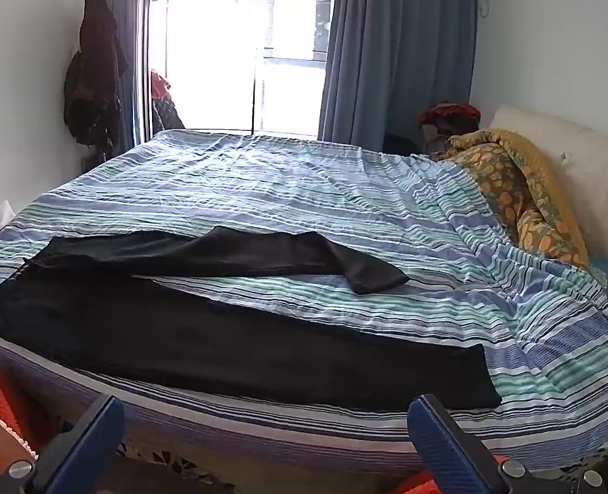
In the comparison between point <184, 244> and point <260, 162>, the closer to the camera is point <184, 244>.
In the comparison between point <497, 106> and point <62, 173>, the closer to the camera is point <497, 106>.
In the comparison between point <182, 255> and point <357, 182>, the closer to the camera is point <182, 255>.
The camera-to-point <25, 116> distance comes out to 1.7 m.
